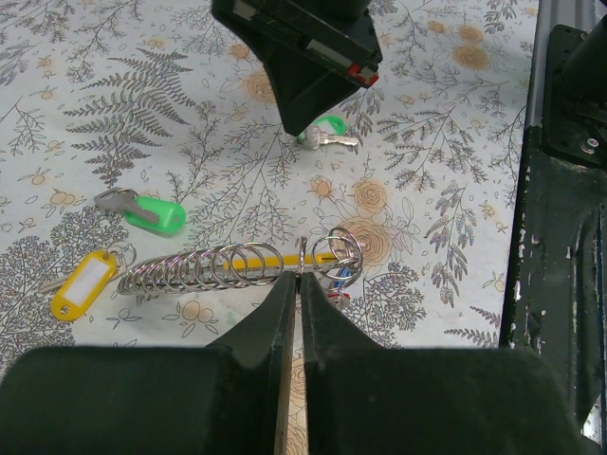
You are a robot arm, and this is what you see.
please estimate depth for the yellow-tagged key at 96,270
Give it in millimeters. 235mm
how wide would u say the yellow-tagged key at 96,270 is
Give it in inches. 0.8in
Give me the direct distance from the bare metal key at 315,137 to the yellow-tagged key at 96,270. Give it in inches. 7.5in
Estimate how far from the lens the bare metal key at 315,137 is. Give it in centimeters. 30.6cm
